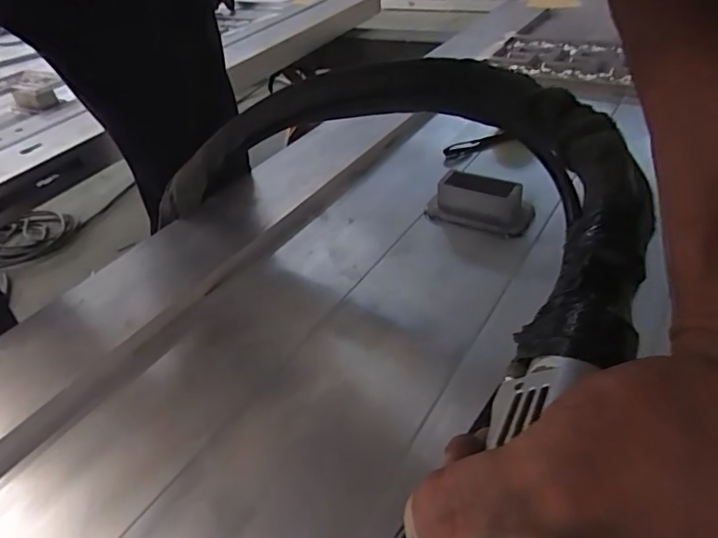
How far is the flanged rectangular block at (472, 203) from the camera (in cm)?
50.2
